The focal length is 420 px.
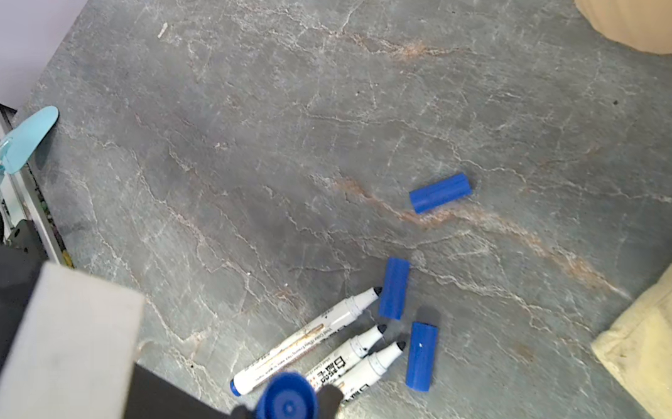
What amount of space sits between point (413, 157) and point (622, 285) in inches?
4.91

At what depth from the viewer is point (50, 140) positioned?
46.0cm

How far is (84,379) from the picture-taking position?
66 millimetres

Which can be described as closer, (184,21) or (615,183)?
(615,183)

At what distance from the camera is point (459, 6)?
0.970ft

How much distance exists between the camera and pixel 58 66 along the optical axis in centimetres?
48.7

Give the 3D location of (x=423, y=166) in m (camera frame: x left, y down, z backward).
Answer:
(-0.054, -0.027, -0.284)

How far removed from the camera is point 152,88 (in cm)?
40.5

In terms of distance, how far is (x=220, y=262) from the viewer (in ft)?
1.08

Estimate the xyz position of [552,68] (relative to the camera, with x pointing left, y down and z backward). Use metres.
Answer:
(-0.124, -0.079, -0.266)

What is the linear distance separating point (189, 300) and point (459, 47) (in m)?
0.27

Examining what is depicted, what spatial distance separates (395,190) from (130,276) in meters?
0.25

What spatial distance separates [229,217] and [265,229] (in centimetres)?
3.7

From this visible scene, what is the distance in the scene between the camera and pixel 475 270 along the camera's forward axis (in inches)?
10.26

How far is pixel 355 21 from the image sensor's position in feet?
1.07

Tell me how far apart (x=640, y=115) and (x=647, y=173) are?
3.0 centimetres

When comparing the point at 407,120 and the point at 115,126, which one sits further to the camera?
the point at 115,126

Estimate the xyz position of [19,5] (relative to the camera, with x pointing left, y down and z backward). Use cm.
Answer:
(39.9, -24.2, -47.1)

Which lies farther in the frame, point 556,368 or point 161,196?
point 161,196

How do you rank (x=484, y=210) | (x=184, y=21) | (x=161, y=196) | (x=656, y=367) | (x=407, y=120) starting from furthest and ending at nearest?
1. (x=184, y=21)
2. (x=161, y=196)
3. (x=407, y=120)
4. (x=484, y=210)
5. (x=656, y=367)

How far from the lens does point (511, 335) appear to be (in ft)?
0.81

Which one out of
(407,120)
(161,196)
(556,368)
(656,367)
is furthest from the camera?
(161,196)

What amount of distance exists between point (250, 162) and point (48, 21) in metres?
0.40
